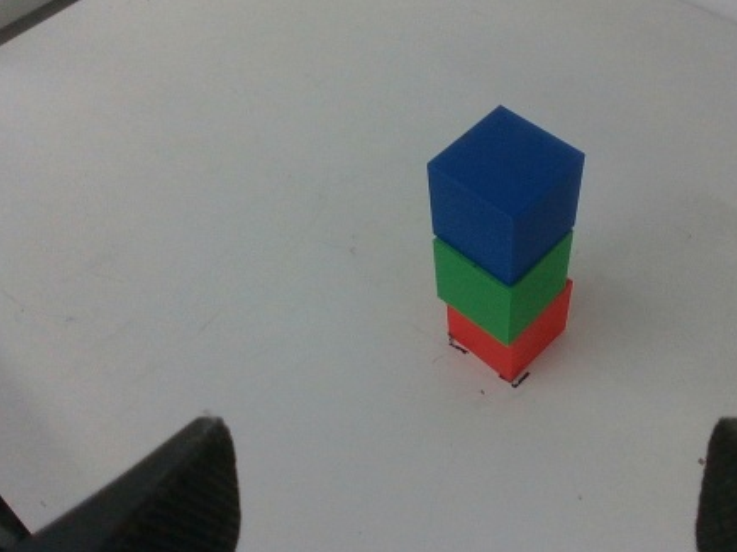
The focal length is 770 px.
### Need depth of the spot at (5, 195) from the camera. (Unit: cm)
57.3

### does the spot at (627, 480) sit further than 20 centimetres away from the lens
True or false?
true

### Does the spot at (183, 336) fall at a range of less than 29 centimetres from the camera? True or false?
false

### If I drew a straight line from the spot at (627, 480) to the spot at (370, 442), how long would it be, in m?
0.140

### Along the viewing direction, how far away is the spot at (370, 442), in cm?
43.0

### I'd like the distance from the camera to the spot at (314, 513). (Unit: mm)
411

